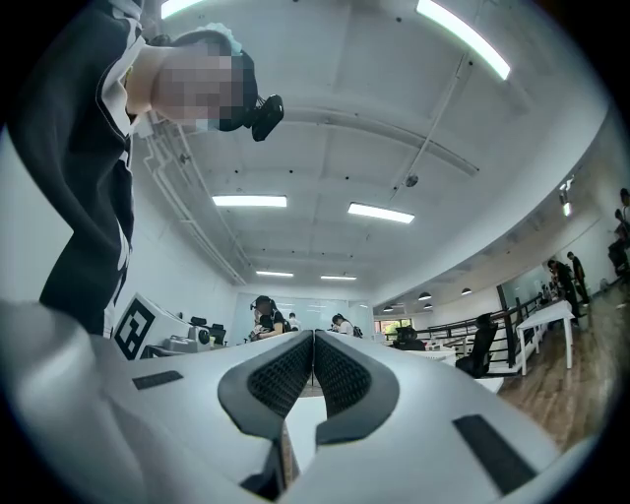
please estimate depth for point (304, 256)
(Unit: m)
I'd estimate 5.406 metres.
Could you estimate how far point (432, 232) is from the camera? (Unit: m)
About 3.075 metres from the camera.
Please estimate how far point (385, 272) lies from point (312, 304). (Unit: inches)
Approximately 117.8 inches.
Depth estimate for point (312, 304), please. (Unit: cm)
The depth is 559.2 centimetres.
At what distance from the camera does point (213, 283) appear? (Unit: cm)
397.9 centimetres, roughly.
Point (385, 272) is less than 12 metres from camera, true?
Yes.
